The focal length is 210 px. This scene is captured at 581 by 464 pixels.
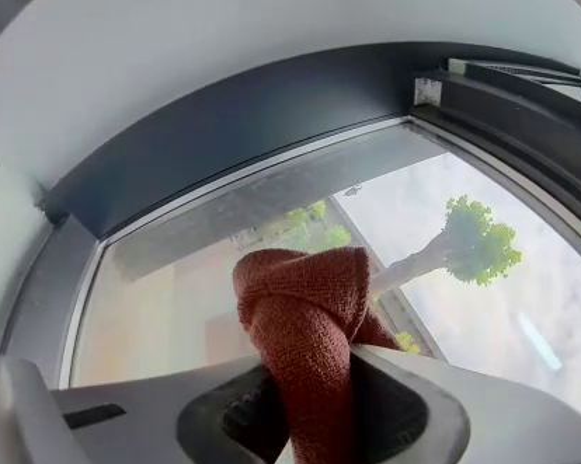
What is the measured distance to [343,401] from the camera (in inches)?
2.72

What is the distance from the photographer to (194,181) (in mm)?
304

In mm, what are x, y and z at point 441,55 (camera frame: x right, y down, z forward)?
(240, -305, 241)

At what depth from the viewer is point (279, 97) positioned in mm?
268

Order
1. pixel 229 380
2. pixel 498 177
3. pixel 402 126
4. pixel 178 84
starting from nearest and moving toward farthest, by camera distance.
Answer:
pixel 229 380 → pixel 498 177 → pixel 178 84 → pixel 402 126

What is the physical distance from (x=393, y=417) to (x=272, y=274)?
77 millimetres

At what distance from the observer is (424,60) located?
9.77 inches

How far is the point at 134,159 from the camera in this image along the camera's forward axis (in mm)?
266

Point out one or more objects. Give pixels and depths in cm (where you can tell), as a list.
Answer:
- rust-red cloth (305, 307): 8.5 cm
- window glass (539, 362)

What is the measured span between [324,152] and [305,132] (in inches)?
1.72

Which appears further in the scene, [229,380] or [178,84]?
[178,84]

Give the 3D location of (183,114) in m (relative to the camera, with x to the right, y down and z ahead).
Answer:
(-0.147, -0.156, 0.257)

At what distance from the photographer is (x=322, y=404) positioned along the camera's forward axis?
6.7cm

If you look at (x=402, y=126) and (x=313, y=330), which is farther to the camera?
(x=402, y=126)

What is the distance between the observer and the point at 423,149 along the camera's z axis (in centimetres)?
26.9

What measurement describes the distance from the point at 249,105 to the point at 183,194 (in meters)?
0.159

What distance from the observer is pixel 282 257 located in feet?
0.350

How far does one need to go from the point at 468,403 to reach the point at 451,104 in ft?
1.239
